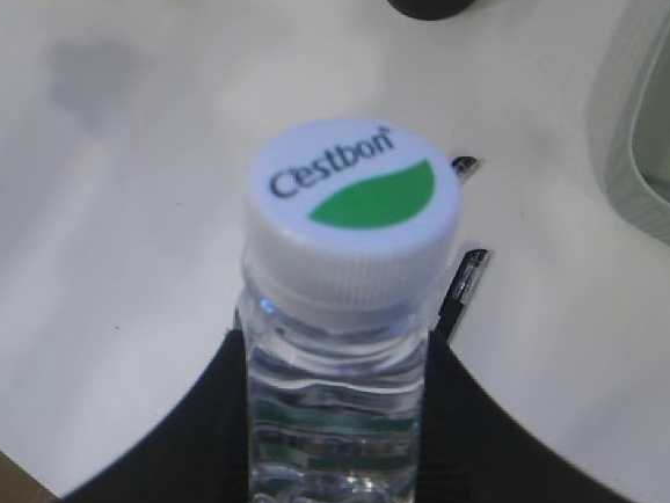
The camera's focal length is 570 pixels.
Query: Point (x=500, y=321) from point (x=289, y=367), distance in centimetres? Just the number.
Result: 29.6
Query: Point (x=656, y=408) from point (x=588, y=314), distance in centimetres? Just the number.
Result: 6.5
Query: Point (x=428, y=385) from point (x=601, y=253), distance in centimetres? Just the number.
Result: 31.7
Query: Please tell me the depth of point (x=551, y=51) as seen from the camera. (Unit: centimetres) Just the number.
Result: 39.6
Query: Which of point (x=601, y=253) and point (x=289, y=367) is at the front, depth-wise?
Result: point (x=289, y=367)
